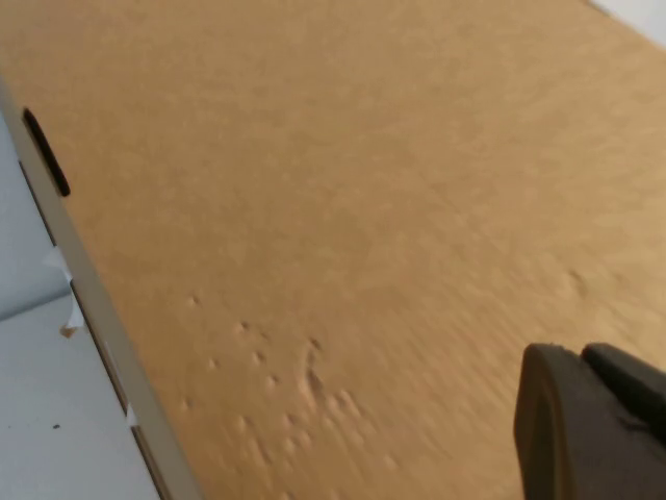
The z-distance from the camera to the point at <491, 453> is 163 millimetres.
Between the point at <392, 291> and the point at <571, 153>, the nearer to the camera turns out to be the point at <392, 291>.
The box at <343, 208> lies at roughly 213 millimetres from the camera.
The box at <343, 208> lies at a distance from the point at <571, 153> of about 93 millimetres.
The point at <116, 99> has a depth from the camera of 243 millimetres.
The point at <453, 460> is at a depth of 161 millimetres.
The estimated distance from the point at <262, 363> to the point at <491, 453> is 65 millimetres.
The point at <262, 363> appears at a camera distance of 174 millimetres.
